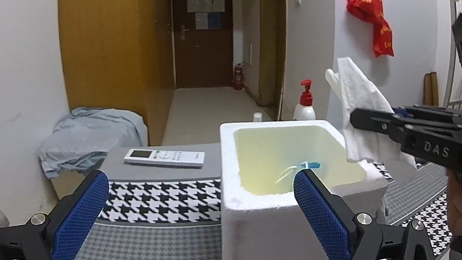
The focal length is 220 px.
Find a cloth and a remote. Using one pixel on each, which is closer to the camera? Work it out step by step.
Cloth: pixel (360, 94), depth ≈ 17.4 cm
Remote: pixel (164, 157), depth ≈ 50.9 cm
Depths: 17.4 < 50.9
Answer: cloth
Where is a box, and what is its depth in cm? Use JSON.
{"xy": [257, 220], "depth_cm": 16.7}
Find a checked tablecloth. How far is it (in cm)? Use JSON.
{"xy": [155, 198], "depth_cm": 39.8}
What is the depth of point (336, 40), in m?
1.256
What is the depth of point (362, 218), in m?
0.061
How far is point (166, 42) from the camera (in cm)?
288.7
